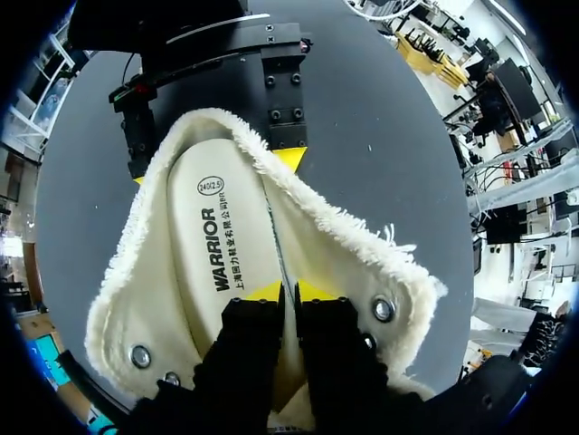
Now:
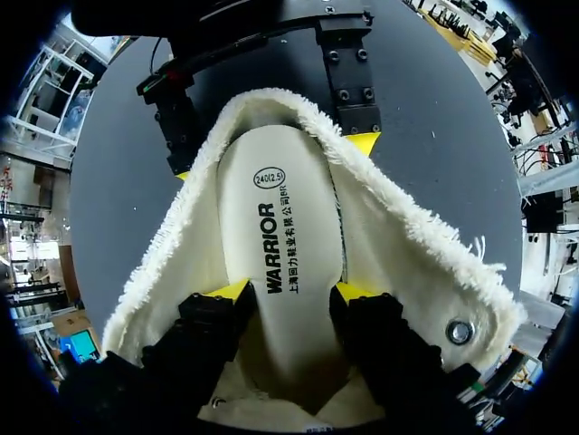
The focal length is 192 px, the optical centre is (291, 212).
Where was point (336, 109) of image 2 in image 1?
[269, 126]
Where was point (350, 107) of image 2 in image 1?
[281, 125]
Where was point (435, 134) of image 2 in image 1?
[375, 148]
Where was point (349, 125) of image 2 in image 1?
[277, 141]
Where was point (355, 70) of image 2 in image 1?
[288, 92]
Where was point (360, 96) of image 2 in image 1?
[291, 115]
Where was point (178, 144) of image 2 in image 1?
[138, 152]
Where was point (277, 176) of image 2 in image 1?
[217, 184]
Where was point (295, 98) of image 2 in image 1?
[232, 118]
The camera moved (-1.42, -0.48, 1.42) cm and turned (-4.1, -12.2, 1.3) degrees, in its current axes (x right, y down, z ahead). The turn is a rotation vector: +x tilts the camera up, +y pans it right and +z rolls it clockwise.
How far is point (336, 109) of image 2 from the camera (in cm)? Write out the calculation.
Match in image 1: (269, 126)
Lens distortion: too large to triangulate
Estimated depth ≈ 7.8 cm
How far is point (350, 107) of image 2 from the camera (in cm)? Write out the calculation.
Match in image 1: (281, 125)
Lens distortion: too large to triangulate
Estimated depth ≈ 7.6 cm
